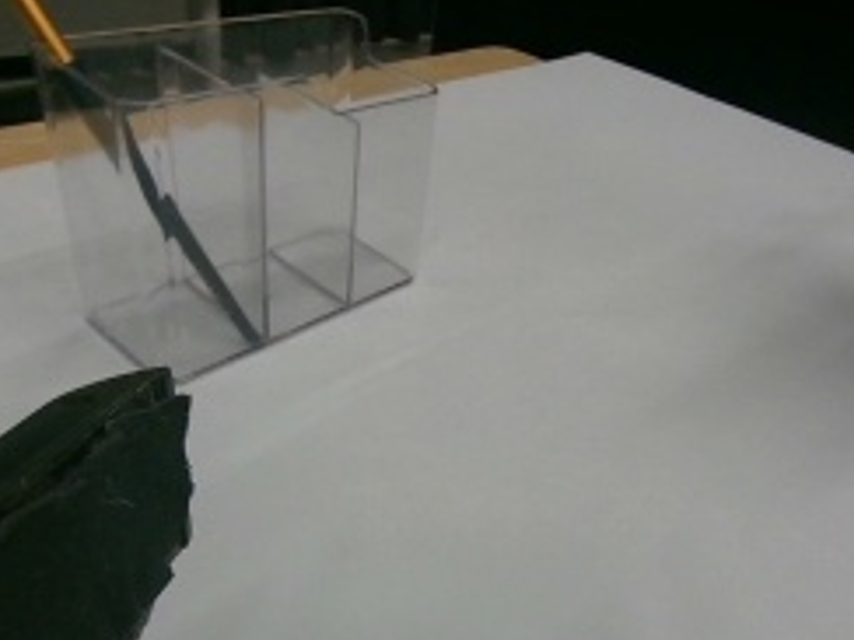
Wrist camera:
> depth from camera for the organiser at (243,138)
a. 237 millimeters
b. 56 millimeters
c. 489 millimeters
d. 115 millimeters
a
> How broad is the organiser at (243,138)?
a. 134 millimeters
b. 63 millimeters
a
